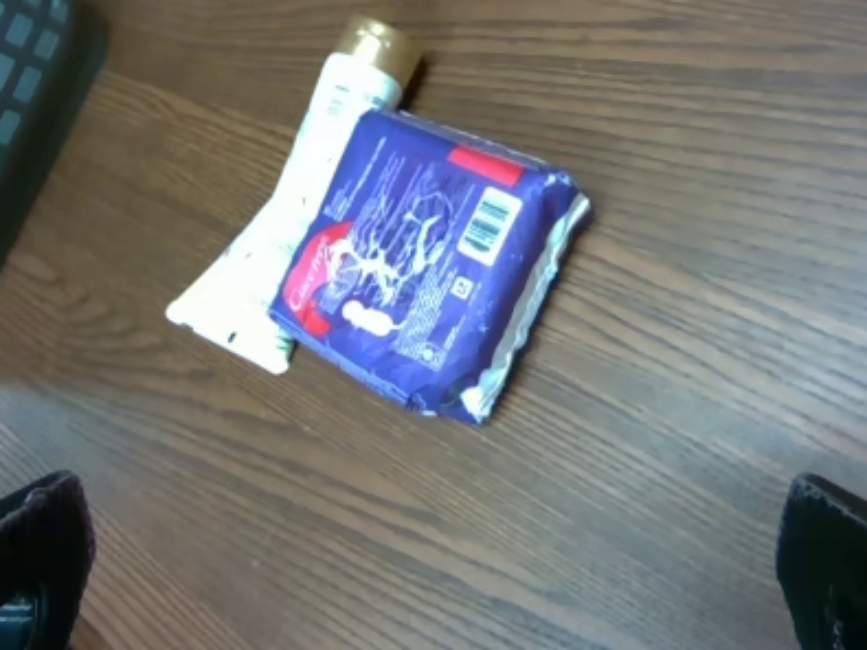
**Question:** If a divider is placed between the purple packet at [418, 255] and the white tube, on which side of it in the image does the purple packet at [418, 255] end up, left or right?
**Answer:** right

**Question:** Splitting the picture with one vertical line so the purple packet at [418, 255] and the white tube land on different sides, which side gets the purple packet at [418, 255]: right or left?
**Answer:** right

